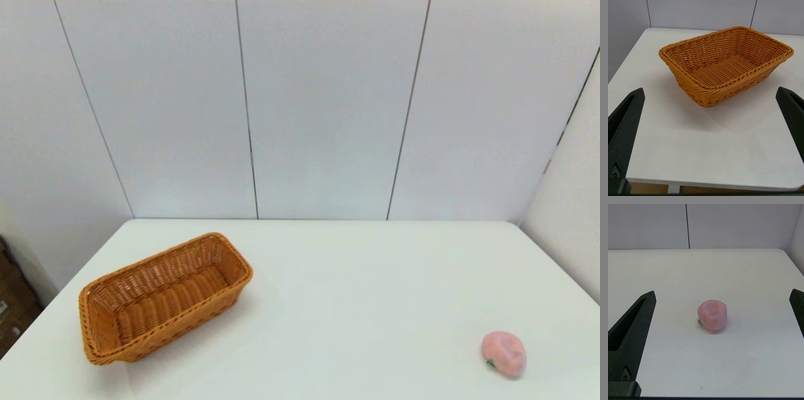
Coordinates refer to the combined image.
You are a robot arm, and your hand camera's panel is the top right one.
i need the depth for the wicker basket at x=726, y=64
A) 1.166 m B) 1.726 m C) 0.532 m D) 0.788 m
C
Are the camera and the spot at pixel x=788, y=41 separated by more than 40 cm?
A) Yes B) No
A
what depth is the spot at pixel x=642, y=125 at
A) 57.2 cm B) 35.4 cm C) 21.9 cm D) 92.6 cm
B
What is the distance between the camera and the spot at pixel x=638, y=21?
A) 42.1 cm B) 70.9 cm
B
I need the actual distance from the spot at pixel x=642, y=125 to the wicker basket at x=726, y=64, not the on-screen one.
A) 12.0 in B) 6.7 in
A
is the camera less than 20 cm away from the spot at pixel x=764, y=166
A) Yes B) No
B
